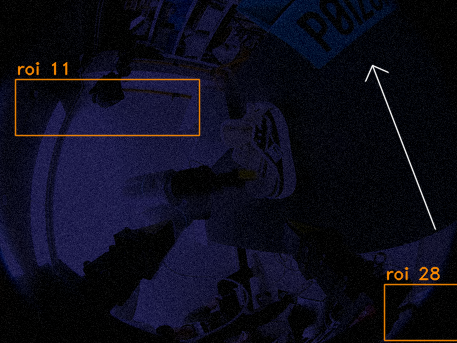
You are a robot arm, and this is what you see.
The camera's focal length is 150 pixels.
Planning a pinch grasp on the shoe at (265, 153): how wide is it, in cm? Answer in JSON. {"estimate_cm": 13.3}
